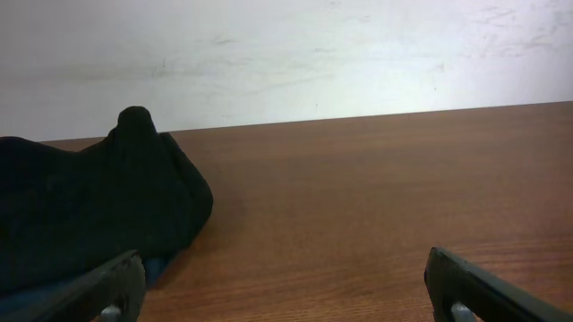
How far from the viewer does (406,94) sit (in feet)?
2.060

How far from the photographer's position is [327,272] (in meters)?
0.294

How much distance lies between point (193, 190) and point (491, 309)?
0.305 meters

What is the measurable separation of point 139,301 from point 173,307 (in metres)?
0.205

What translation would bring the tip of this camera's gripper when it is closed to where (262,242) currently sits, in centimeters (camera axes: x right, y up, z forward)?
(-2.8, -5.9, 23.7)

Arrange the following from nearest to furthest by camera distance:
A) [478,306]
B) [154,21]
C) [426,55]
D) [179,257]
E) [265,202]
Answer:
[478,306] < [179,257] < [265,202] < [154,21] < [426,55]

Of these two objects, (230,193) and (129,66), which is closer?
(230,193)

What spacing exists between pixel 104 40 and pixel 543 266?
706 mm

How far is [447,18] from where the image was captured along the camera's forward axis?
0.562 metres

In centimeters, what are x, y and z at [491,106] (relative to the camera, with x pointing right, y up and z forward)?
(47.0, 12.7, 66.6)

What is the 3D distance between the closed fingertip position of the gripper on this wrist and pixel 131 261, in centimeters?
4.7

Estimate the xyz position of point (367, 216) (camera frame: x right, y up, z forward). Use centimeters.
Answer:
(10.0, -6.9, 36.4)

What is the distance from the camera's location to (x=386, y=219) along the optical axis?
1.174 feet

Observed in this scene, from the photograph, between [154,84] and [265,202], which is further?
[154,84]

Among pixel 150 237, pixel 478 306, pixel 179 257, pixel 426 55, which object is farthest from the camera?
pixel 426 55

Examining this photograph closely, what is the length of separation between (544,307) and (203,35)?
576 mm

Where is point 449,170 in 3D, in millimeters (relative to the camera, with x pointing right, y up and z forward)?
(250, -14, 447)

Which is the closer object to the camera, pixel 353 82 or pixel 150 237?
pixel 150 237

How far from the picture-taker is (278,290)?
10.98 inches

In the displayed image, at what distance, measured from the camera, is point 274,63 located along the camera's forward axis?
56.8cm

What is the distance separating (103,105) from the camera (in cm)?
56.9

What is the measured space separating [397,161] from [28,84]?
68.1 centimetres

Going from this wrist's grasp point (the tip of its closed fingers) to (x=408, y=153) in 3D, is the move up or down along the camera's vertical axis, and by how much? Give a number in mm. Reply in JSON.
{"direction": "up", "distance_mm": 48}

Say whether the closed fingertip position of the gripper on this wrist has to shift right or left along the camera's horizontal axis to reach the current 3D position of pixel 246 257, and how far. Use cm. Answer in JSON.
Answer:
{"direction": "left", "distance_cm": 4.4}

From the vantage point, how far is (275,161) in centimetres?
48.9

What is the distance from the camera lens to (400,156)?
1.605ft

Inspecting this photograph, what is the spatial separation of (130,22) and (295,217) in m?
0.447
